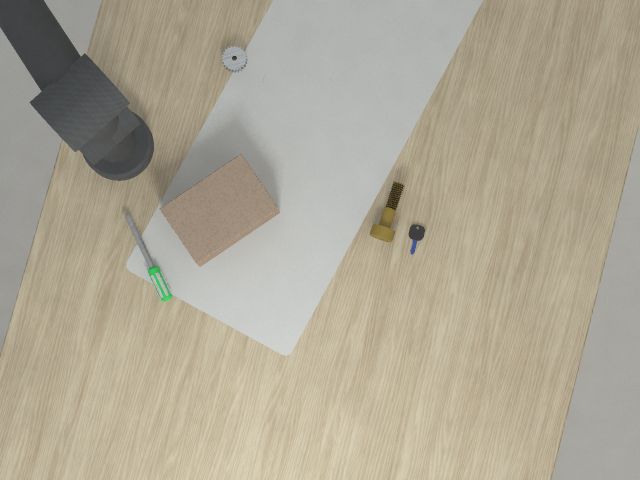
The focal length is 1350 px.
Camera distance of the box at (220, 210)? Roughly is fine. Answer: 1.7 m
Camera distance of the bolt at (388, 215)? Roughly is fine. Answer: 1.7 m
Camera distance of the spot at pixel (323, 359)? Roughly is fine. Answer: 1.7 m
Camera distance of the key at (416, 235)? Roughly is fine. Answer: 1.7 m
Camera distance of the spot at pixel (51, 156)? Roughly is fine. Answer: 2.5 m
